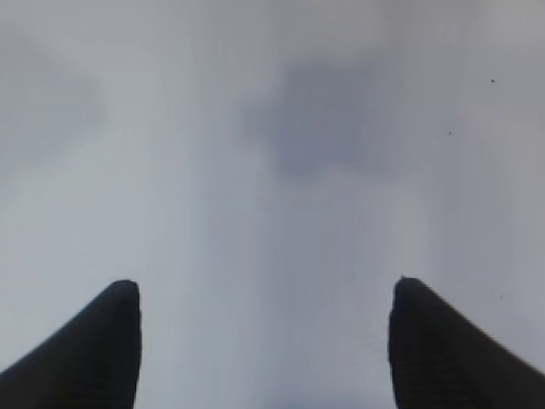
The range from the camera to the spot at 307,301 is 11.8 inches.
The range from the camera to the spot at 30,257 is 10.7 inches.
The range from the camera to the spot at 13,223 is 10.6 inches.
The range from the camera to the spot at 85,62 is 10.7 inches.
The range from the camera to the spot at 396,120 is 12.0 inches.
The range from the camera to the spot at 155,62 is 11.0 inches.
